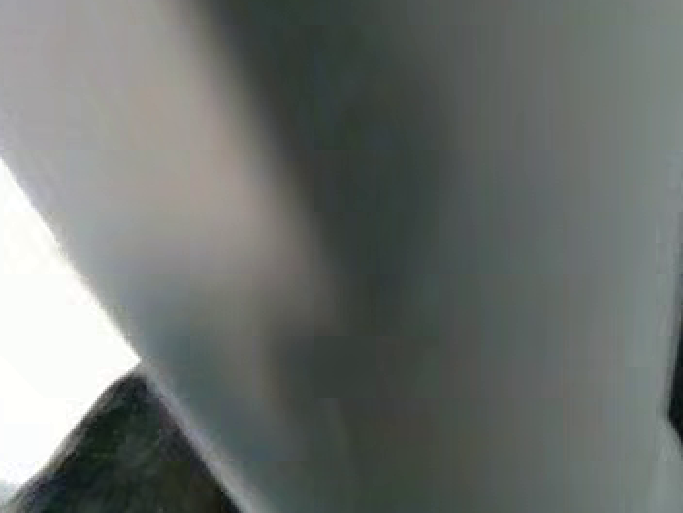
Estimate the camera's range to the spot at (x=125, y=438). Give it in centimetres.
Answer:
7.4 cm
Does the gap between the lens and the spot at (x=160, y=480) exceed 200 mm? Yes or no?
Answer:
no
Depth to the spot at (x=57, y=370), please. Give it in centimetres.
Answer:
12.5 cm
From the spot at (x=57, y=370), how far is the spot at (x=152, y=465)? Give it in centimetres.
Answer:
5.8 cm
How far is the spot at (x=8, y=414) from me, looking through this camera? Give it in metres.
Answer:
0.120 m
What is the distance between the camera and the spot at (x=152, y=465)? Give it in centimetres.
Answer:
7.3 cm
